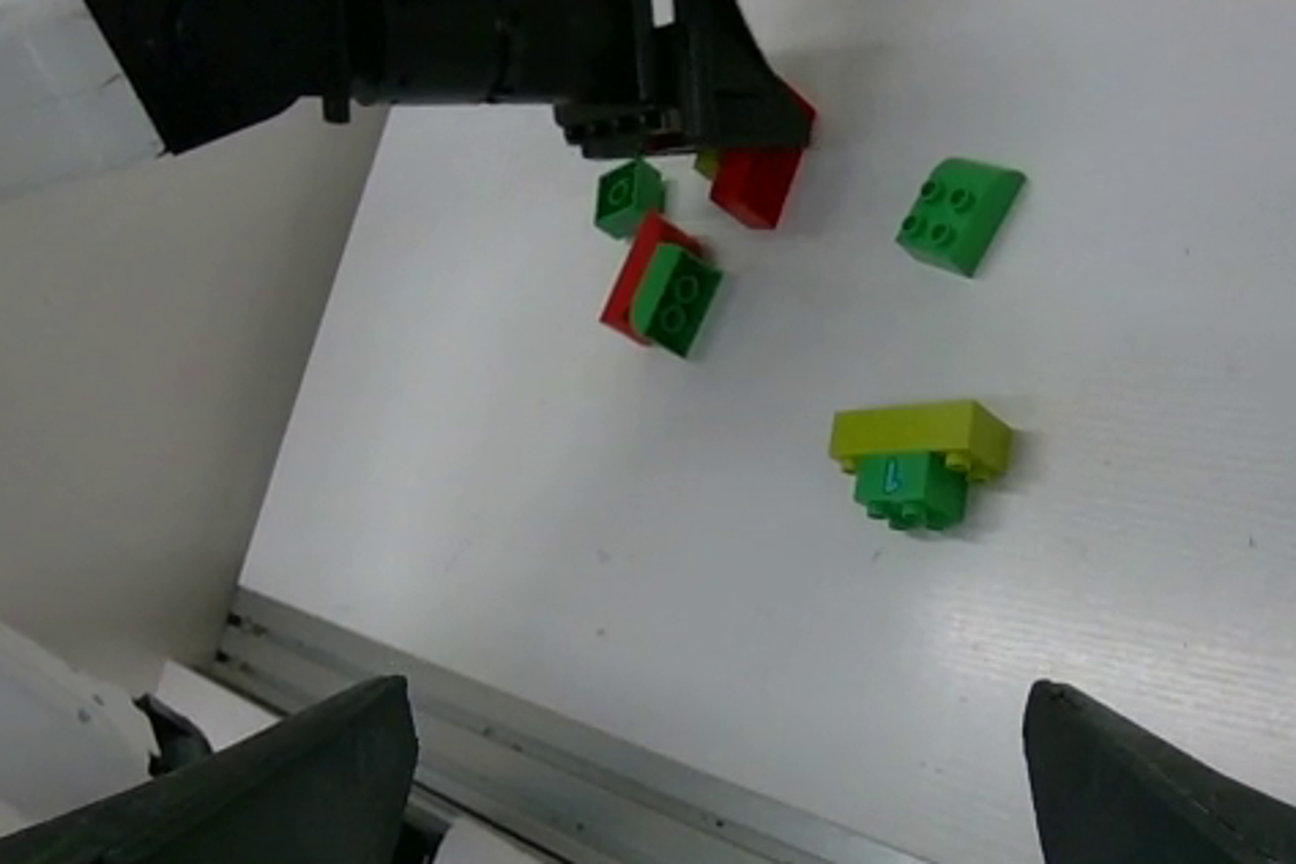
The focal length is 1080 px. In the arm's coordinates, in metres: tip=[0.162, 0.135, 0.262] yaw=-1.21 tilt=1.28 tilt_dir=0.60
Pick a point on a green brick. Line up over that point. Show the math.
Green brick: at (955, 220)
Where the gripper would land: (1249, 828)
Gap right in the image: about -0.075 m
Gap up in the image: about 0.244 m
Image right, in the arm's axes = (cos(yaw), sin(yaw)) = (cos(-1.21), sin(-1.21)) = (0.353, -0.936)
Image up, in the arm's axes = (-sin(yaw), cos(yaw)) = (0.936, 0.353)
Move = gap right * image right + gap up * image up = -0.075 * (0.353, -0.936) + 0.244 * (0.936, 0.353) = (0.202, 0.156) m
Target = tip + move = (0.162, 0.135) + (0.202, 0.156) = (0.364, 0.291) m
Distance to move = sqrt(0.202^2 + 0.156^2) = 0.255 m
Lined up to begin with (within 0.02 m)? 0.255 >= 0.02, so no
